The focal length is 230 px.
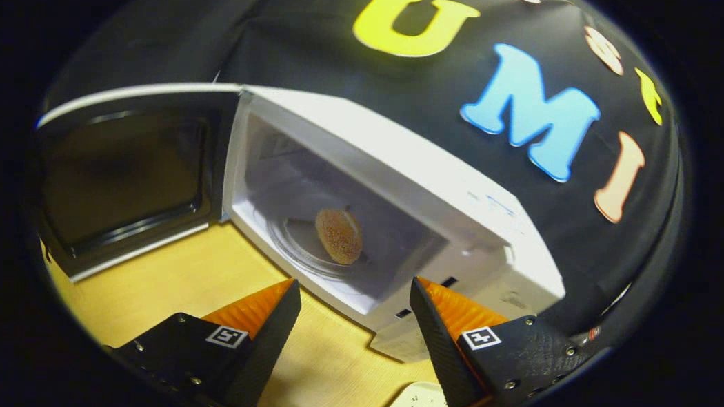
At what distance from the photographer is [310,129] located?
7.03 inches

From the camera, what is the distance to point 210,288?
0.228 m

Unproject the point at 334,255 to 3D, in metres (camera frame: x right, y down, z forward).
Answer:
(-0.040, 0.087, 0.313)

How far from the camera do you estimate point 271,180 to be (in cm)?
37.5

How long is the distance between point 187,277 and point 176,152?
19.2 cm

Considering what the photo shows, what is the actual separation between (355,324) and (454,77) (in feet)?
1.992

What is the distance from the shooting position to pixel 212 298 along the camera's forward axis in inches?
8.56

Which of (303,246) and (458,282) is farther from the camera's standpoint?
(303,246)

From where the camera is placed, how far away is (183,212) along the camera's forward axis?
240mm

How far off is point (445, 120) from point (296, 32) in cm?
52.4

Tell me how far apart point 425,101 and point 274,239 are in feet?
1.549

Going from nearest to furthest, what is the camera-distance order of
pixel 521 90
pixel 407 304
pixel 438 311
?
pixel 438 311, pixel 407 304, pixel 521 90

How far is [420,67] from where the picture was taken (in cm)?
43.0

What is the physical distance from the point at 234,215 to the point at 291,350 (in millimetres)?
245

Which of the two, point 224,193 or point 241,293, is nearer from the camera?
point 241,293

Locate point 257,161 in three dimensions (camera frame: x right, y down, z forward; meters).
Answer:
(-0.164, -0.073, 0.313)

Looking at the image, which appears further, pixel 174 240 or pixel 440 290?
pixel 174 240

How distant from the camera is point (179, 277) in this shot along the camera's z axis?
0.210 m

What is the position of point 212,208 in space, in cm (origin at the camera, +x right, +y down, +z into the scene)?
(-22.9, 1.2, 28.3)

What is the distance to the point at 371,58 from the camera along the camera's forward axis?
0.453 m

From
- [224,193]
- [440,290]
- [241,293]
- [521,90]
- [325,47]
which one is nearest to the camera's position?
[440,290]

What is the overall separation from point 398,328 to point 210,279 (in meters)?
0.256

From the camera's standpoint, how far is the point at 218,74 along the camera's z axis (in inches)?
18.51
